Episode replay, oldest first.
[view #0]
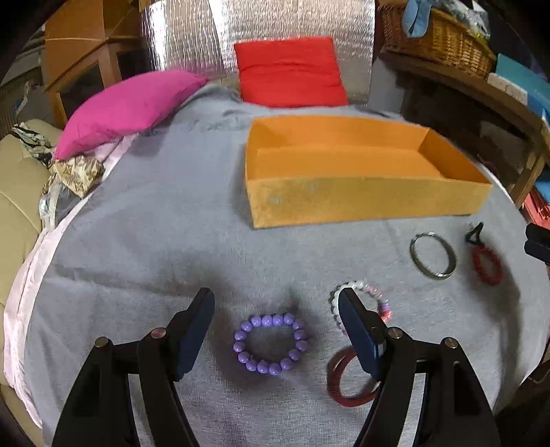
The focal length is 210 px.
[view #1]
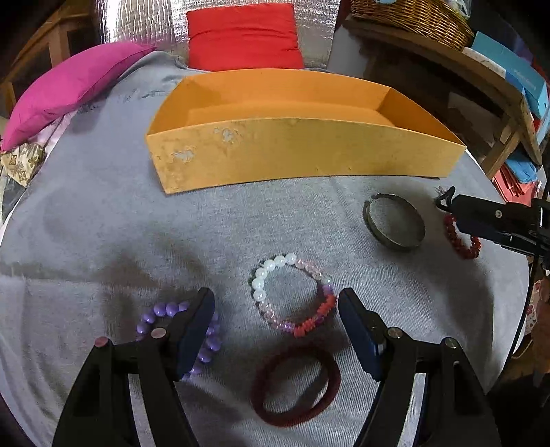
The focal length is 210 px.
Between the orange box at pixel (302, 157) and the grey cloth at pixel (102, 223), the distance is 7.7 inches.
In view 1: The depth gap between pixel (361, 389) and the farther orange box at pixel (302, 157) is 2.8 inches.
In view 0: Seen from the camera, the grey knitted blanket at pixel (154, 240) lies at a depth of 9.1 inches.
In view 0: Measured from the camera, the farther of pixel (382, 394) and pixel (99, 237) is pixel (99, 237).
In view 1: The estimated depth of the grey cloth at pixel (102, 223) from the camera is 6.0 inches.
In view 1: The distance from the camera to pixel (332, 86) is 10.9 inches.
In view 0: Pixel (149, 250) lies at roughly 8.7 inches from the camera.
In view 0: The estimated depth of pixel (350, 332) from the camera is 3.6 inches.
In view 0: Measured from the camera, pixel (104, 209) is 11.1 inches away.
